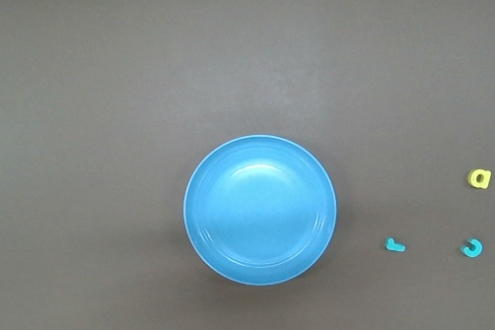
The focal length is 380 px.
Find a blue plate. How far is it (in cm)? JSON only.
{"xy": [259, 198], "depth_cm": 51.2}
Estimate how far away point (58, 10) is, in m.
0.49
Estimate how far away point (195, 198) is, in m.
0.50
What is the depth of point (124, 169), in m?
0.52
